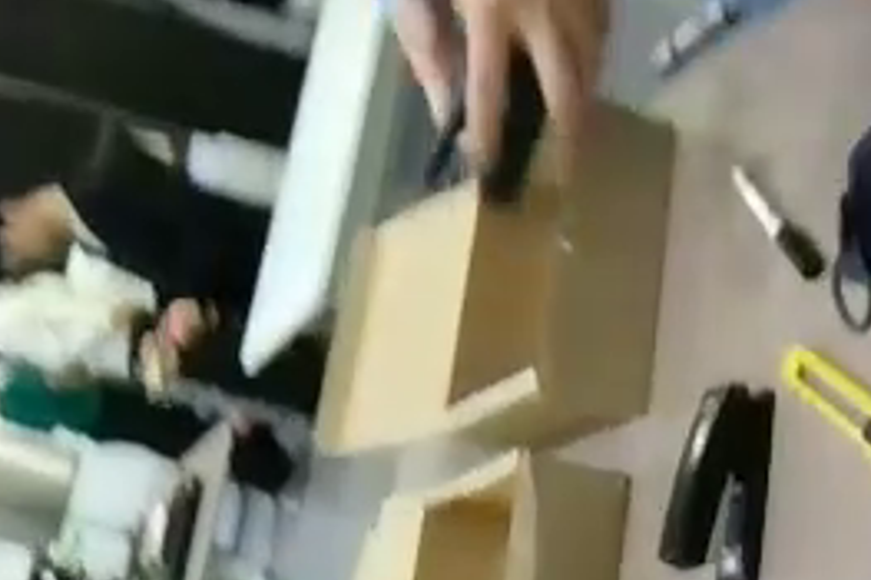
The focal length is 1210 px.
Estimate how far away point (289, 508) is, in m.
4.741
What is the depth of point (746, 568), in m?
0.651
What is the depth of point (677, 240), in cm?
83.6
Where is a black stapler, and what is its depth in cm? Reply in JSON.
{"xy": [723, 478], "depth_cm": 67.0}
